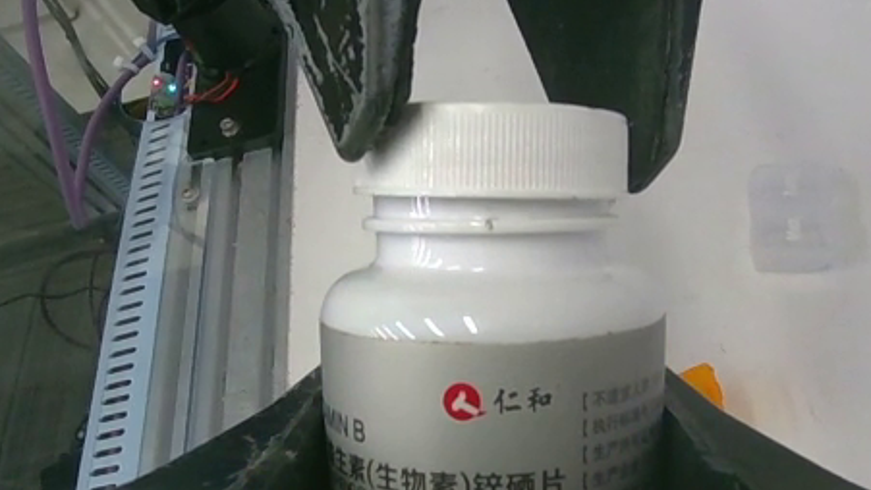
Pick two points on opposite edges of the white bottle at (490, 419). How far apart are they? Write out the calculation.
Actual span ≈ 4.7 cm
Edges: (325, 419), (661, 419)
Span in the image = 661 − 325 = 336 px
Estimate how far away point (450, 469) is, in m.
0.09
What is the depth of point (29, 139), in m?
0.59
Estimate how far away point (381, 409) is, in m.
0.09
